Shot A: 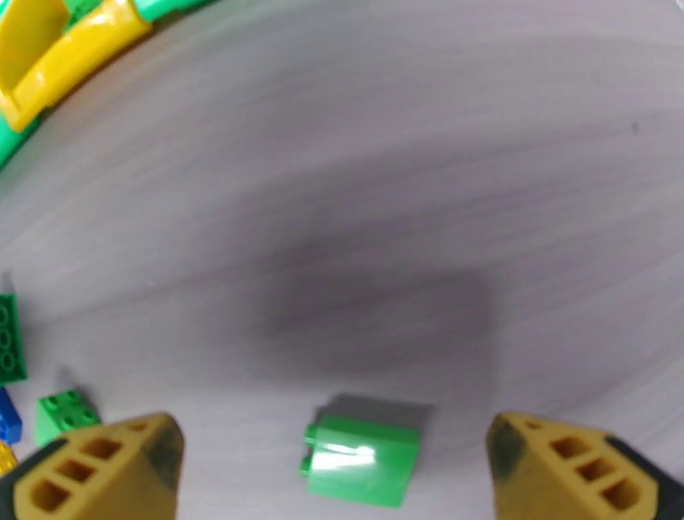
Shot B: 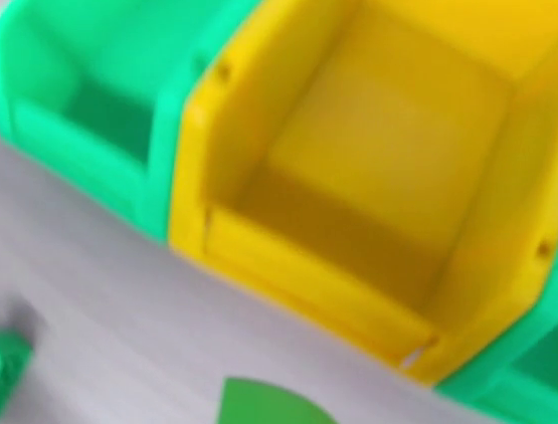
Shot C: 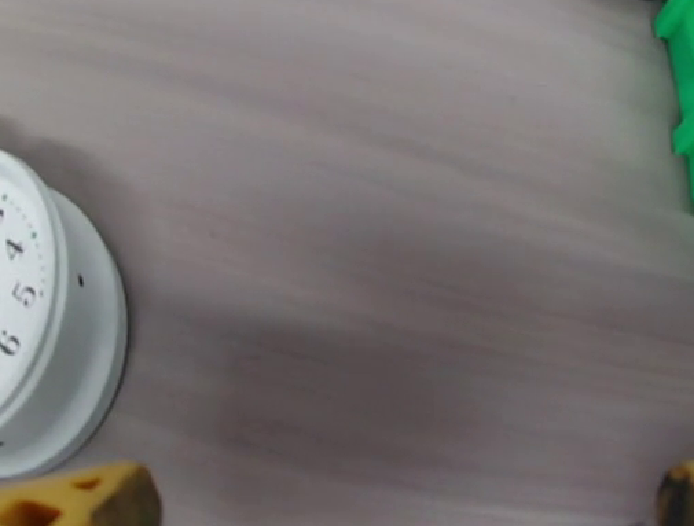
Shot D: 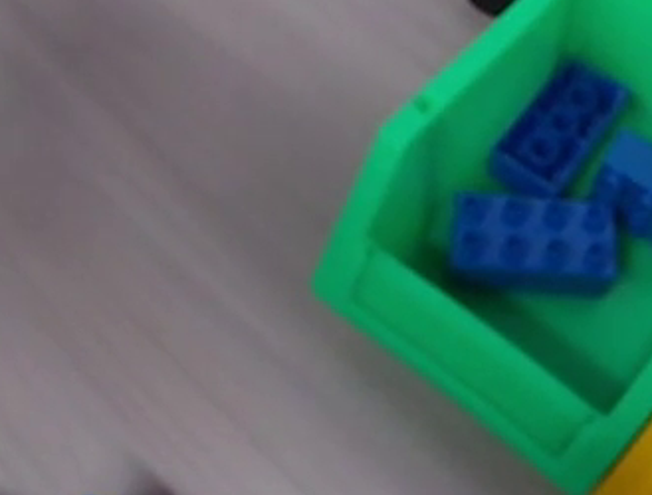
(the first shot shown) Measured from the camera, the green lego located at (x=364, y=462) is 113 mm away.
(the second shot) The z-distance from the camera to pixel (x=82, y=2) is 180 mm.
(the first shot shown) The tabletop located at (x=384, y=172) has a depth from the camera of 132 mm.
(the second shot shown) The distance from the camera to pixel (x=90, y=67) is 214 mm.
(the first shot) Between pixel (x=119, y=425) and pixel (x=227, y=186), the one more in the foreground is pixel (x=119, y=425).
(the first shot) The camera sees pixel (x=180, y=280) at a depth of 144 mm.
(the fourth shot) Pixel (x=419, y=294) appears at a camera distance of 272 mm.
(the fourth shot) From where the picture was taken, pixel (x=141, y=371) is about 311 mm away.
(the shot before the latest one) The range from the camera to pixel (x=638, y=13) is 303 mm.
